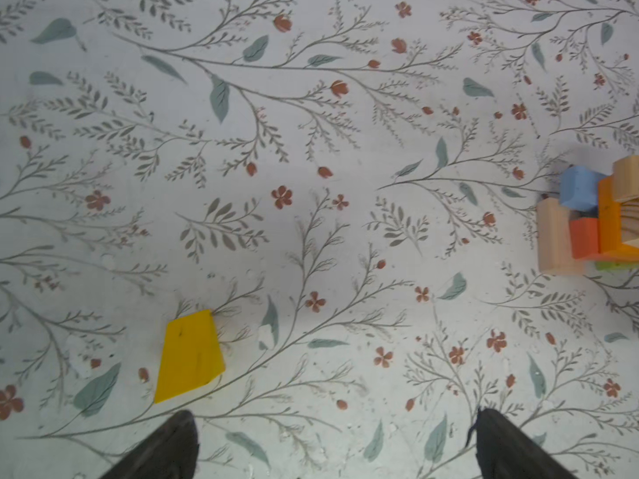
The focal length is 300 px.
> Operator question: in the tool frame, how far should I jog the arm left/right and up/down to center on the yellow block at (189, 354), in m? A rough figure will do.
0.09 m left; 0.04 m down.
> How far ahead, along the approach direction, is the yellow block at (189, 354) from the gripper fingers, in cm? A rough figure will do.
Approx. 7 cm.
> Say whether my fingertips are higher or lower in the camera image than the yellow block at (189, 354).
Lower.
